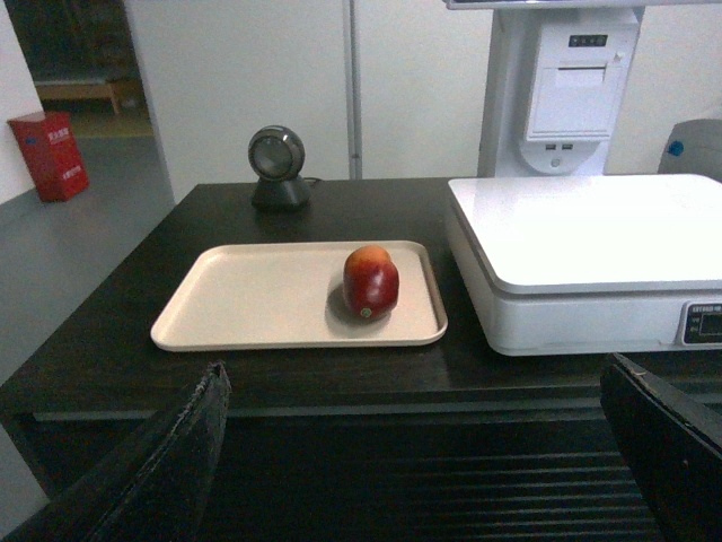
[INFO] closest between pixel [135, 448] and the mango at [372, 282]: pixel [135, 448]
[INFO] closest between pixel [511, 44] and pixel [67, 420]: pixel [67, 420]
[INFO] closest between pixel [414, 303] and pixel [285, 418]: pixel [285, 418]
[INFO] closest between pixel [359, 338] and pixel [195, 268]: pixel [359, 338]
